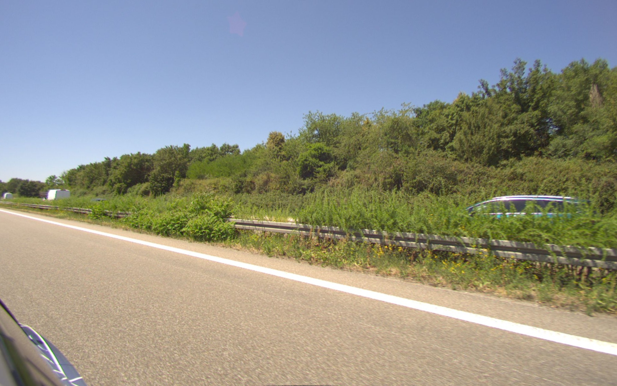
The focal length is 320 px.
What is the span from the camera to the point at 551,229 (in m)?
5.43

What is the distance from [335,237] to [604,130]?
89.3 feet

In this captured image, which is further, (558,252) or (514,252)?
(514,252)

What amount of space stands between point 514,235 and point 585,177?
914 inches

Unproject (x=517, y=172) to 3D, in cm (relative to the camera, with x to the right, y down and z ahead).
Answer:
(1682, -147, 2522)

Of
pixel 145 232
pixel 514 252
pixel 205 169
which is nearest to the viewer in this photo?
pixel 514 252

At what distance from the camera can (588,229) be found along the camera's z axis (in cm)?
507

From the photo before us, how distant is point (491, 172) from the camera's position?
27.0 meters

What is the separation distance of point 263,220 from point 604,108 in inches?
1178

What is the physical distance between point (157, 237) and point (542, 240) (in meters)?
11.9

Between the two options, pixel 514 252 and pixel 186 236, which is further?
pixel 186 236

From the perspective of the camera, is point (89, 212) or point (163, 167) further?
point (163, 167)

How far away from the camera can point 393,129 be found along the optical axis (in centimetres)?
3492

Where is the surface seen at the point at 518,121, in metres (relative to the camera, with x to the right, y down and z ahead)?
(18.08, -5.79, 27.03)

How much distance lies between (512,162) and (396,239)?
24.0 meters

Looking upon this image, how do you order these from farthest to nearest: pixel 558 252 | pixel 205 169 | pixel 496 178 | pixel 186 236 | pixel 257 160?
pixel 205 169 > pixel 257 160 > pixel 496 178 > pixel 186 236 > pixel 558 252

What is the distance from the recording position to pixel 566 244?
4.98 m

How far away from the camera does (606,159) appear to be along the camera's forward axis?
22.7 m

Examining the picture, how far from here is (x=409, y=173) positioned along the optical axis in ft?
102

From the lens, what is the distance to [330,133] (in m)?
45.8

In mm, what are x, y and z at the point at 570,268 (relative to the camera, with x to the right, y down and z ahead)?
(4343, 1212, 5212)

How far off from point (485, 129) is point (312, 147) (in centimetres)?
1982

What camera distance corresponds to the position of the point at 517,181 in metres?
25.2
